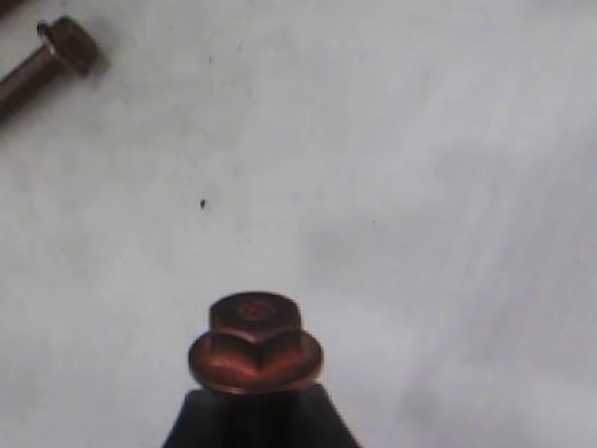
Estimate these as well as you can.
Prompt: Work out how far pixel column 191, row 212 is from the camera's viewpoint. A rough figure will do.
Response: 21 cm

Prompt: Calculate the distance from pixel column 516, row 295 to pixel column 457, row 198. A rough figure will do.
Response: 3 cm

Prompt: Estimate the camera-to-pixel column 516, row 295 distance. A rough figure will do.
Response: 21 cm

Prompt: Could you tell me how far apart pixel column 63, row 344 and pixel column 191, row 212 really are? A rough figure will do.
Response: 6 cm

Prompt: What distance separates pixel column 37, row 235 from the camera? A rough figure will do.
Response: 21 cm

